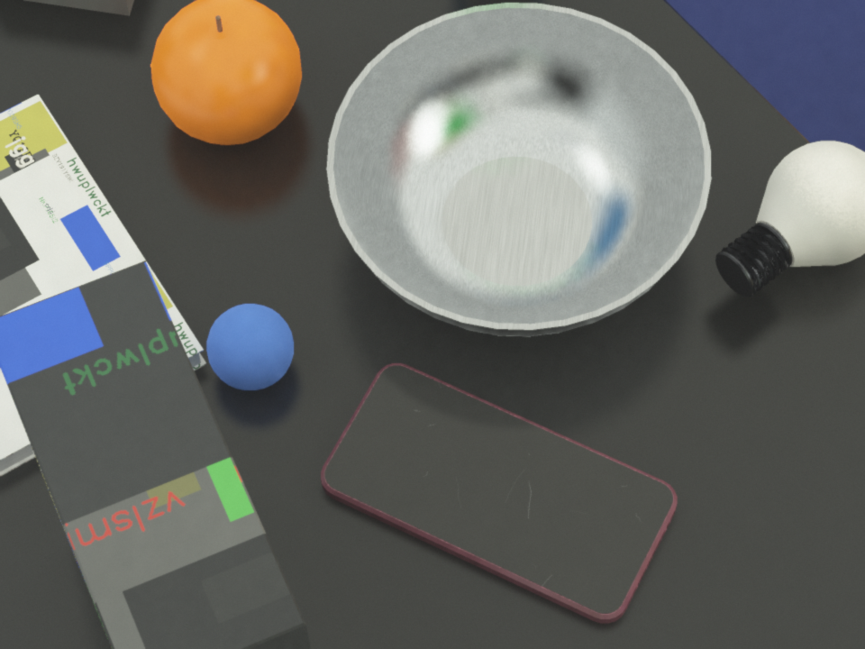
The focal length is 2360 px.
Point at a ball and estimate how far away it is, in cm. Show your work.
Pixel: (250, 347)
Endpoints: (206, 347), (293, 347)
Apparent size = 293 - 206 = 87 px
Physical size ≈ 3.9 cm
Distance = focal length * physical size / apparent size = 2360 * 3.9 / 87 = 105.8 cm
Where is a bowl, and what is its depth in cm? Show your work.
Pixel: (519, 168)
Endpoints: (327, 169), (710, 169)
Apparent size = 710 - 327 = 383 px
Physical size ≈ 17.5 cm
Distance = focal length * physical size / apparent size = 2360 * 17.5 / 383 = 107.8 cm
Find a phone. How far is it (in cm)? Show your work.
Pixel: (500, 492)
Endpoints: (350, 420), (650, 561)
Apparent size = sqrt((650 - 350)^2 + (561 - 420)^2) = 331 px
Physical size ≈ 15.0 cm
Distance = focal length * physical size / apparent size = 2360 * 15.0 / 331 = 106.9 cm
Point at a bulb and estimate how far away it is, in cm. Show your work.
Pixel: (802, 217)
Endpoints: (775, 167), (810, 265)
Apparent size = sqrt((810 - 775)^2 + (265 - 167)^2) = 104 px
Physical size ≈ 4.8 cm
Distance = focal length * physical size / apparent size = 2360 * 4.8 / 104 = 108.9 cm
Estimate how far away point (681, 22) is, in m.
1.183
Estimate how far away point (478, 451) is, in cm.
106.5
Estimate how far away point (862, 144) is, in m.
2.139
